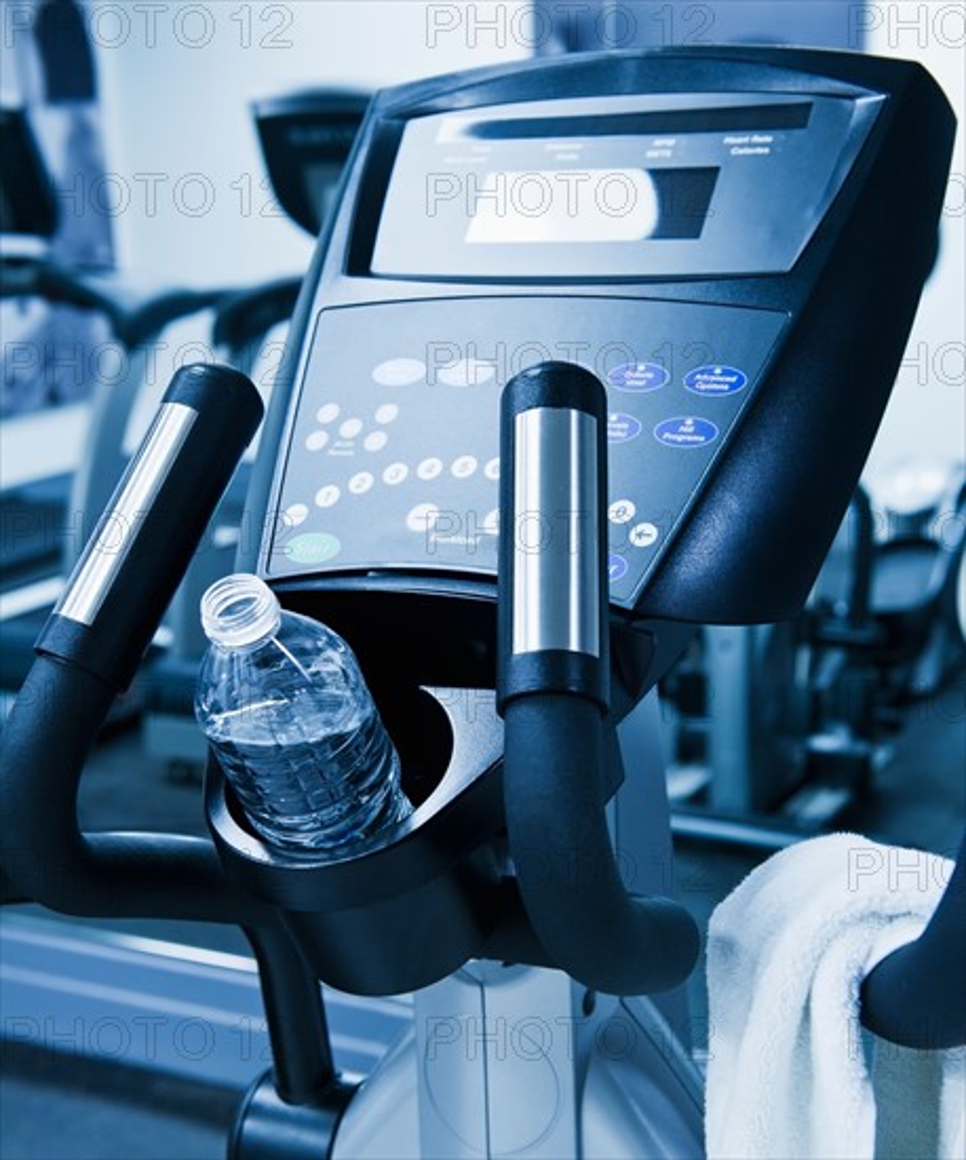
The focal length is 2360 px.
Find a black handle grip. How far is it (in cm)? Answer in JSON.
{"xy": [564, 692], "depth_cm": 86.9}
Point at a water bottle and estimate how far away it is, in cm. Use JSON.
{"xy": [294, 724], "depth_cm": 89.6}
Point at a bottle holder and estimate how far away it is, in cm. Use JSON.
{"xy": [403, 865], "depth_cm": 90.9}
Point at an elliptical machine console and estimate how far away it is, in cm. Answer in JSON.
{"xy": [697, 410], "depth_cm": 100.4}
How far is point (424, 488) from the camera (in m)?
1.03
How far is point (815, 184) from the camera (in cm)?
104.3
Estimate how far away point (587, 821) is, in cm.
86.1
